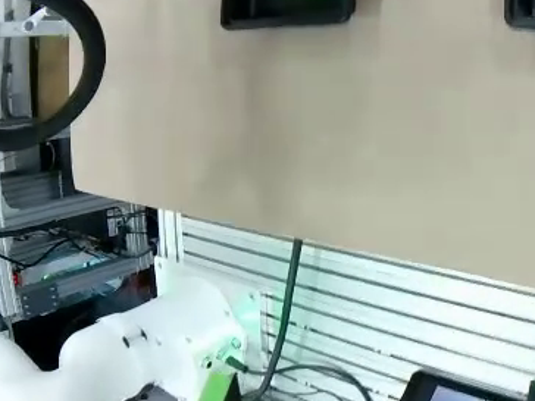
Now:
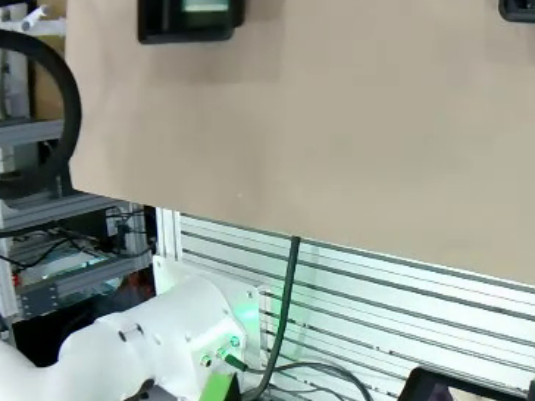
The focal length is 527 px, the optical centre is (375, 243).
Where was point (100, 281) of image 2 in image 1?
[101, 281]
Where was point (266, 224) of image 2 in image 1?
[270, 227]
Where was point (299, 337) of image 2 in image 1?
[300, 339]
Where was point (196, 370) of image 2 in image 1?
[196, 372]
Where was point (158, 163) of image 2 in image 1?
[161, 165]
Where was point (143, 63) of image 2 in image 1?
[147, 65]
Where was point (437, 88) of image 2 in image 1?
[442, 94]
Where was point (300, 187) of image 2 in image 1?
[304, 190]
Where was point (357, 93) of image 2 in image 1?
[362, 97]
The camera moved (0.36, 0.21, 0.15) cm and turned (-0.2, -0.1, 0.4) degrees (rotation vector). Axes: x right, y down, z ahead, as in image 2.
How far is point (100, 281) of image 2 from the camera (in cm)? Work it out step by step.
Same point in image 1: (101, 281)
Lens distortion: too large to triangulate
Estimated depth ≈ 177.7 cm
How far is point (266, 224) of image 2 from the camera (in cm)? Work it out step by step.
Same point in image 1: (270, 227)
Lens distortion: small
With the camera's turn undone = (270, 227) rotated by (0.2, 0.1, -0.4) degrees = (271, 226)
Parallax in x = 271 − 266 = 5 px, too small to triangulate
Estimated depth ≈ 50.0 cm
